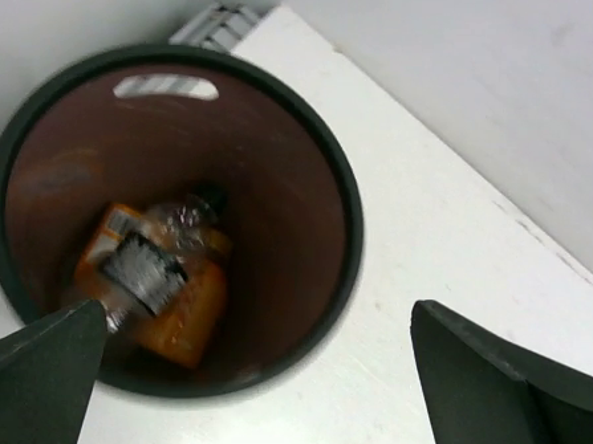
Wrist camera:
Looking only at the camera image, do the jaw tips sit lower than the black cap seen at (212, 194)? yes
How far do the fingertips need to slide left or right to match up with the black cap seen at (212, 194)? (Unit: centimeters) 4.5 cm left
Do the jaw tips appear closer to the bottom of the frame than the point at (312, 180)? yes
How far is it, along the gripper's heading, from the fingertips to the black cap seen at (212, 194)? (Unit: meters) 0.219 m
